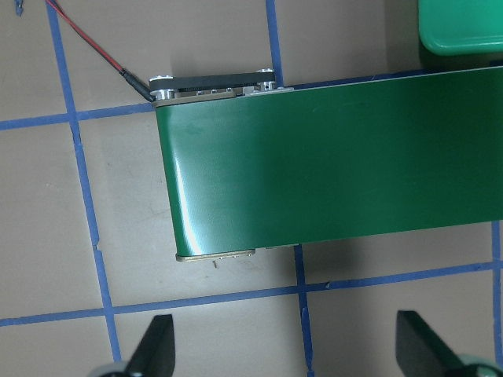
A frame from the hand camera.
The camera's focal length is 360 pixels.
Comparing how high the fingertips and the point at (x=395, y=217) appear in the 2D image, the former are lower.
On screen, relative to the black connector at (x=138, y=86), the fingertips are lower.
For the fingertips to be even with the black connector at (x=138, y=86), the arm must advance 26.4cm.
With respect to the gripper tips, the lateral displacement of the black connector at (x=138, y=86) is 14.3cm left.
